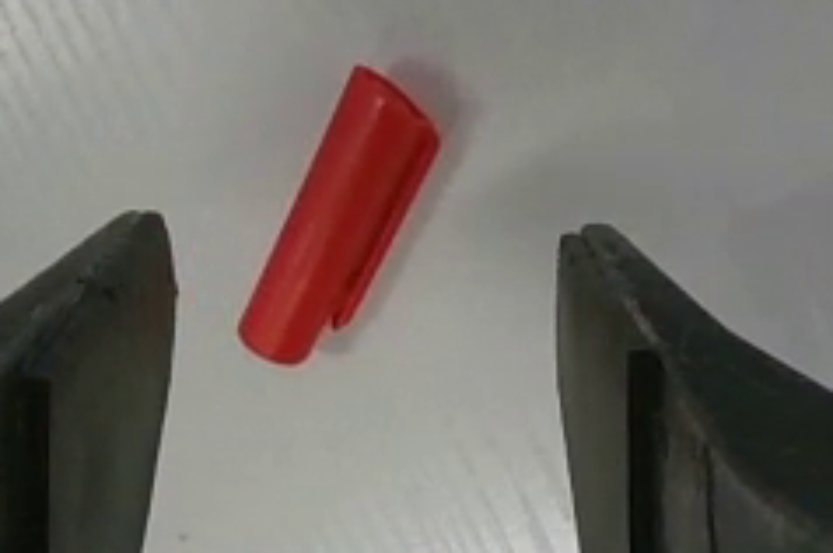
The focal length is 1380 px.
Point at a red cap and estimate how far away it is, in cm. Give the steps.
Location: (379, 145)
Edges: (281, 361), (403, 93)
Size in pixels = √((403 − 281)² + (361 − 93)²) = 294 px
Actual size ≈ 4.1 cm
Distance = focal length × actual size ÷ size in pixels = 1380 × 4.1 ÷ 294 = 19.2 cm
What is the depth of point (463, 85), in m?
0.19
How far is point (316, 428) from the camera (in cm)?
19.7
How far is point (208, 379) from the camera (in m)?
0.20
